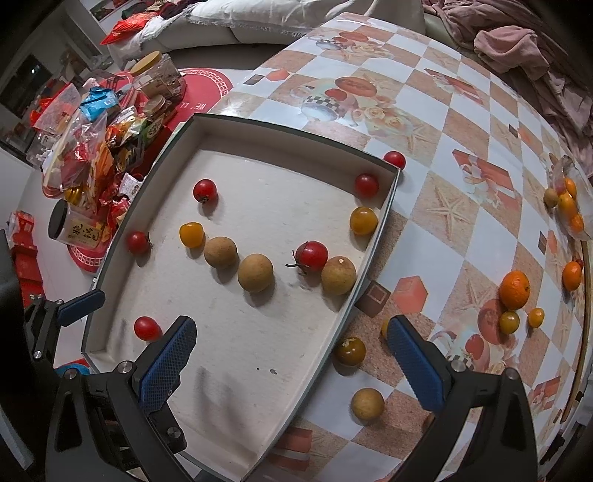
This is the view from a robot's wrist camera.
### Which is the more faraway one, the dull yellow tomato at (350, 350) or point (264, 192)?
Point (264, 192)

### What depth does the camera see the shallow grey-rimmed tray at (374, 237) at? Answer in centimeters.
14.9 centimeters

### Let me know the depth of point (189, 378). Answer in centimeters.
16.3 centimeters

